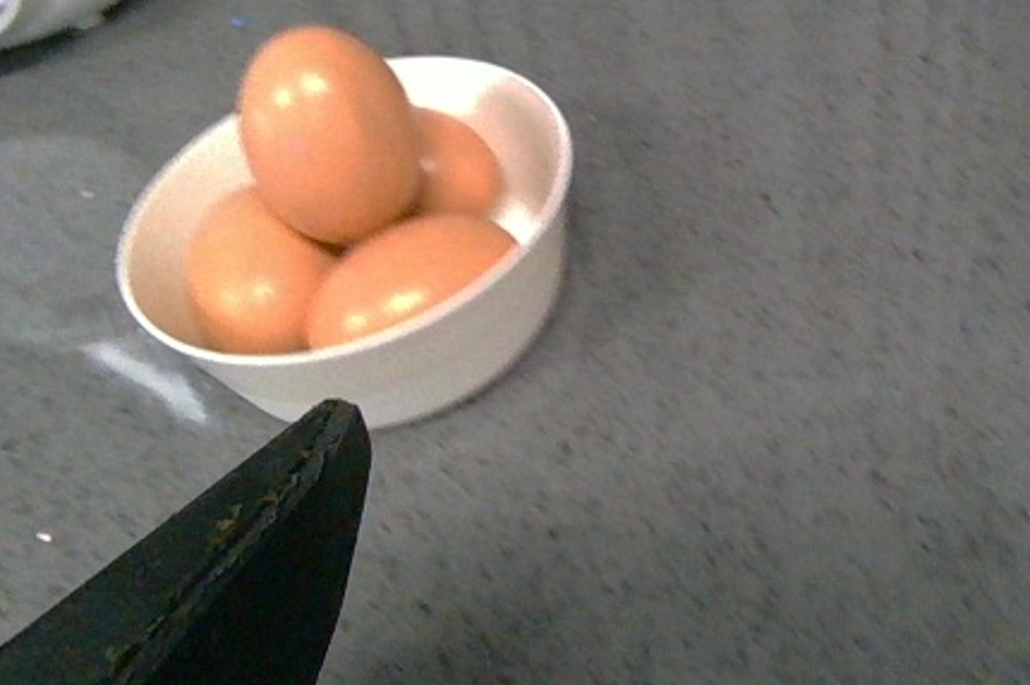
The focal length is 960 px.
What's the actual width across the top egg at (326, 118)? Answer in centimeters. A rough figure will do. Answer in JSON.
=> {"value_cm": 4}
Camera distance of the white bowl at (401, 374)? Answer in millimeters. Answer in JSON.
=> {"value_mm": 221}
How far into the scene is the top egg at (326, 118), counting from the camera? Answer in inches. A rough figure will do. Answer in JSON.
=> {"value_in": 9}
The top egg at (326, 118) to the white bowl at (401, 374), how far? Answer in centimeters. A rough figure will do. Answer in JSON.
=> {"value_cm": 6}
